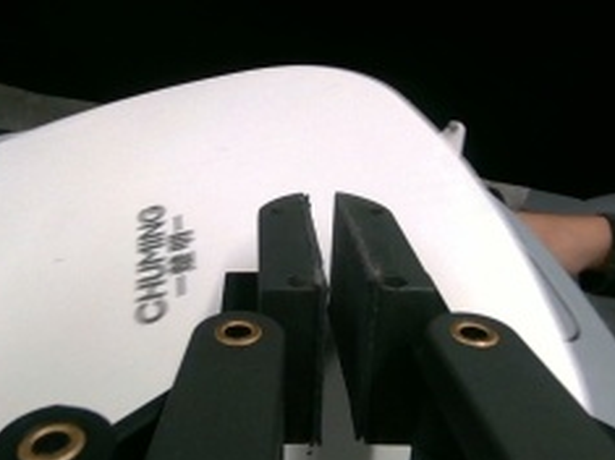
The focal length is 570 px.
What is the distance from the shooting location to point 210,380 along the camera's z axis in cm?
6.3

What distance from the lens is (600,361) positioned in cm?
14.7

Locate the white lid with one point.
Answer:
(40, 283)

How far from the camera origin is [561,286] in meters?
0.164

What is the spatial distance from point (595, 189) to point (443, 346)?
1.570m

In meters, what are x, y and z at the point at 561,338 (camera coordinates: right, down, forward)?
(0.062, 0.026, 0.145)

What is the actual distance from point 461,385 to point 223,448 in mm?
27

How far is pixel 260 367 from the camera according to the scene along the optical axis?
0.216 ft

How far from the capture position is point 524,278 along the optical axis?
148 millimetres

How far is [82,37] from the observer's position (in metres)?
1.472

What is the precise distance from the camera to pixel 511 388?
0.064 m

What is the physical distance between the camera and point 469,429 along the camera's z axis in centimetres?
6.2

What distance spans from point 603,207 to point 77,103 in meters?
1.501

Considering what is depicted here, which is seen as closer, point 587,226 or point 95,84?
point 587,226

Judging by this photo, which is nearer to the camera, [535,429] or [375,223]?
[535,429]

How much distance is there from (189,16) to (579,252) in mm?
1175

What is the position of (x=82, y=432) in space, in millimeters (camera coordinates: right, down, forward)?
(-23, 20, 56)

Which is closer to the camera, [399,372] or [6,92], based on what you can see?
[399,372]
